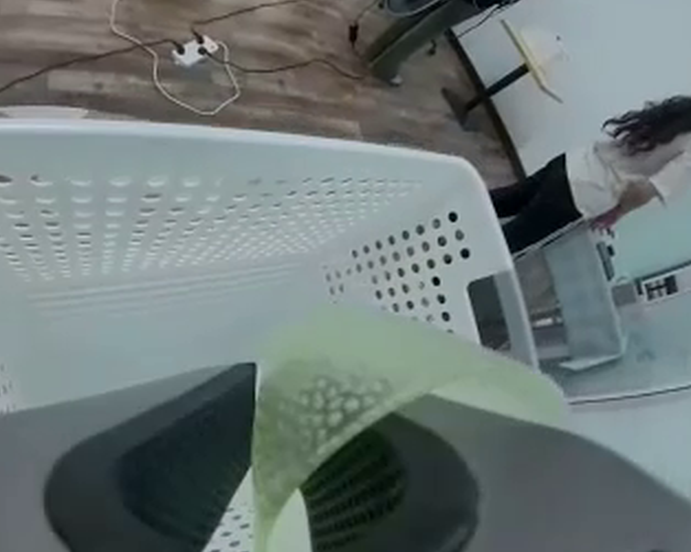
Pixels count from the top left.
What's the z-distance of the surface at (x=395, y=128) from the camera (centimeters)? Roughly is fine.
195 cm.
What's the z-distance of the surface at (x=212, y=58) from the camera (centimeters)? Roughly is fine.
120 cm.
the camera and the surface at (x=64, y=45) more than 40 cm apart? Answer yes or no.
Yes.
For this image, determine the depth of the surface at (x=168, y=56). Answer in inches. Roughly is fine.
42 in.
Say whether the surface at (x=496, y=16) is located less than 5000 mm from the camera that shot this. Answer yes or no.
Yes.
